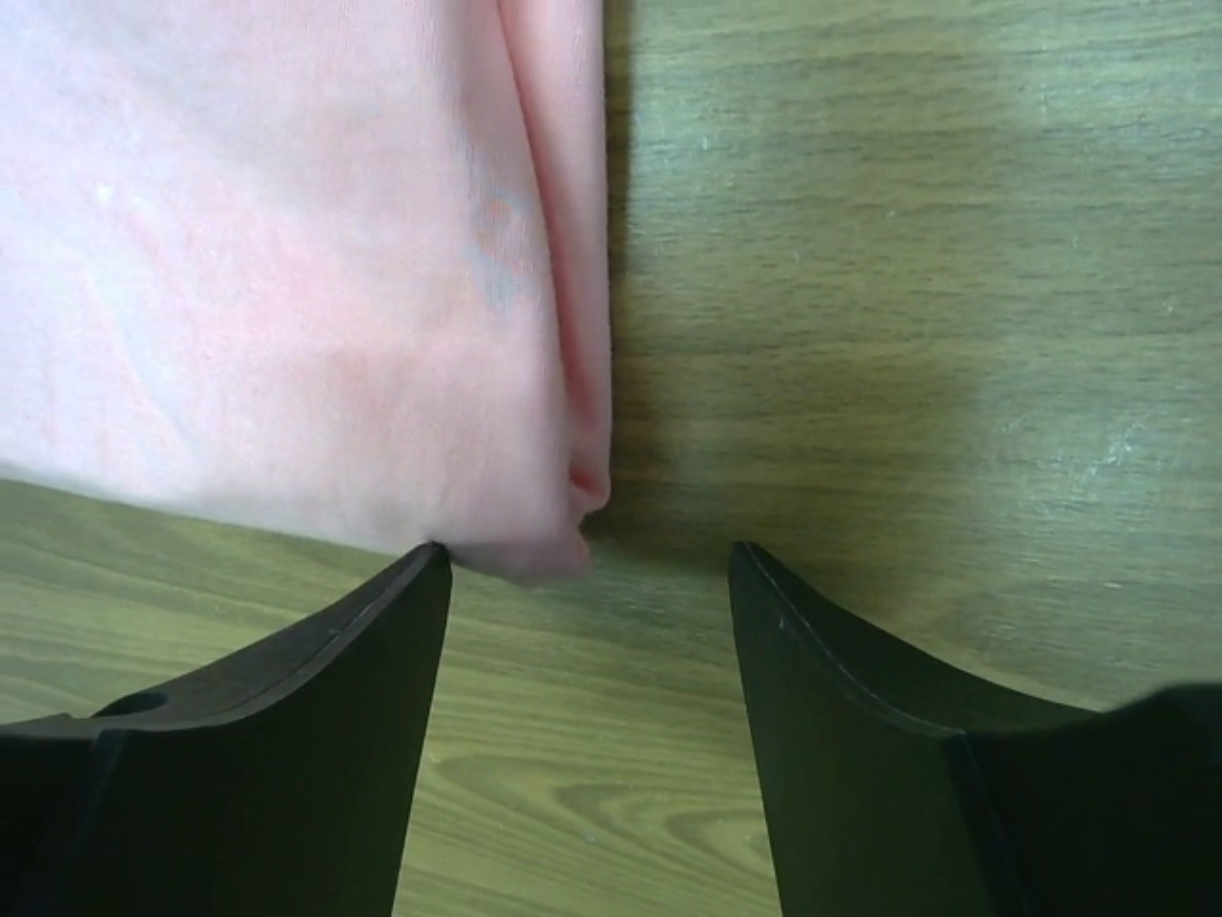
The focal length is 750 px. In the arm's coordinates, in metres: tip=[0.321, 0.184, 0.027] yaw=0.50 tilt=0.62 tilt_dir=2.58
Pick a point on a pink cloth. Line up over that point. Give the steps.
Pink cloth: pixel (302, 230)
Spot straight below the gripper: (585, 561)
Offset right in the picture ~ -0.050 m
Offset up in the picture ~ 0.064 m
Picture right, in the arm's axes = (cos(yaw), sin(yaw)) = (cos(0.50), sin(0.50)) = (0.878, 0.479)
Picture up, in the arm's axes = (-sin(yaw), cos(yaw)) = (-0.479, 0.878)
Move = offset right * picture right + offset up * picture up = -0.050 * (0.878, 0.479) + 0.064 * (-0.479, 0.878) = (-0.075, 0.032) m
Goal = tip + move = (0.321, 0.184) + (-0.075, 0.032) = (0.246, 0.216) m
Length of the move = sqrt((-0.075)**2 + 0.032**2) = 0.082 m
Lined up to begin with (within 0.02 m)? 0.082 >= 0.02, so no
